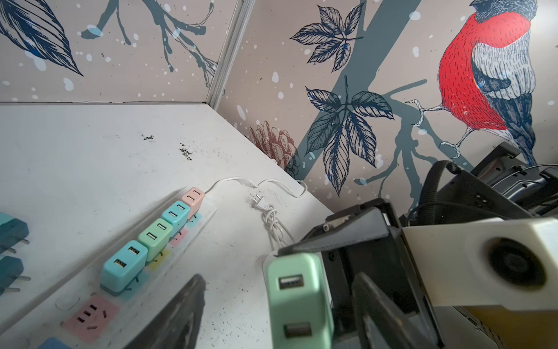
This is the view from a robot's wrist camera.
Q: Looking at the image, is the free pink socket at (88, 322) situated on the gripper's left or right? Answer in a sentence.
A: The free pink socket at (88, 322) is positioned to the gripper's left.
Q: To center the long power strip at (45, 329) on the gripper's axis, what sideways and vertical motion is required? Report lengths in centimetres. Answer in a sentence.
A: To line the gripper up with the long power strip at (45, 329) in its own frame, it should move 22.6 centimetres left and 12.9 centimetres down.
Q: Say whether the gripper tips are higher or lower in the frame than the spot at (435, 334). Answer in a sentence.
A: The gripper tips are higher in the frame.
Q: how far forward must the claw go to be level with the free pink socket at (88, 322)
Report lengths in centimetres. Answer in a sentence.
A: The gripper's remaining advance to be level with the free pink socket at (88, 322) is 5.9 centimetres.
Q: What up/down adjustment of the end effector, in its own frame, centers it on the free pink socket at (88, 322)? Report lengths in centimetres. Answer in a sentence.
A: The TCP, moving up or down in the gripper frame to center on the free pink socket at (88, 322), needs to go 14.2 centimetres down.
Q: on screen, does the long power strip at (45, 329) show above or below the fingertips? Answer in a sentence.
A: The long power strip at (45, 329) appears below the fingertips in the frame.
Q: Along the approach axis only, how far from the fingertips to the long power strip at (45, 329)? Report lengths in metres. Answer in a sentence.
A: The along-axis distance from the fingertips to the long power strip at (45, 329) works out to 0.048 metres.
